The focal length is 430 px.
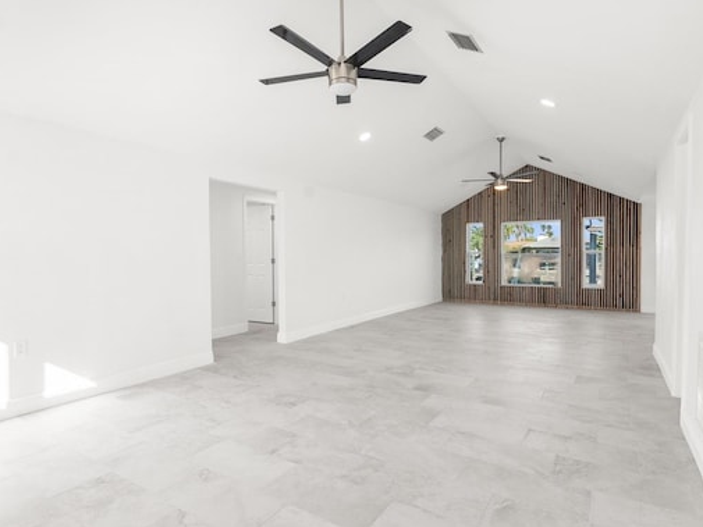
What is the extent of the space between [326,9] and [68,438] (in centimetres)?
378

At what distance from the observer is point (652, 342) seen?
6.21 metres

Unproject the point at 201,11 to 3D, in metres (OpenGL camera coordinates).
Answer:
(-1.06, 1.78, -3.02)

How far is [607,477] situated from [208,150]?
15.3 feet

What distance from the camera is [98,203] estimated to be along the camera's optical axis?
4045 mm

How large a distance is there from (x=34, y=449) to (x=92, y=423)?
457mm

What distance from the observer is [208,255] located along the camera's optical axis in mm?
5144

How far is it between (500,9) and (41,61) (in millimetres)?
3165

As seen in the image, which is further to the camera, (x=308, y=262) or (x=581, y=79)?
(x=308, y=262)

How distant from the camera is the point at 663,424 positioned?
325 cm

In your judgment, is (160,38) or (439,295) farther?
(439,295)

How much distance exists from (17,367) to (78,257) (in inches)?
39.9

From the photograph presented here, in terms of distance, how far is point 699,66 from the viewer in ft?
8.50

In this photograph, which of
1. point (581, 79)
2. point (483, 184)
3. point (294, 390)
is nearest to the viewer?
point (581, 79)

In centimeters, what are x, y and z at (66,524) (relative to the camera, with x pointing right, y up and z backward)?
(-139, -127, -211)

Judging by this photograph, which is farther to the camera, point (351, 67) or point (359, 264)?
point (359, 264)

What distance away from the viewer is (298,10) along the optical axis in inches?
131

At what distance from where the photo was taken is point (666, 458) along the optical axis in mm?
2732

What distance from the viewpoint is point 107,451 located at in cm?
291

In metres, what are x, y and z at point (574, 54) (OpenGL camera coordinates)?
(1.60, 1.50, -3.07)

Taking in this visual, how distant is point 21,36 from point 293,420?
3241 mm

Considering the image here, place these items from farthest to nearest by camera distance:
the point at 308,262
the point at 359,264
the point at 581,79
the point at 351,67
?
the point at 359,264, the point at 308,262, the point at 581,79, the point at 351,67

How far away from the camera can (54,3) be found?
103 inches
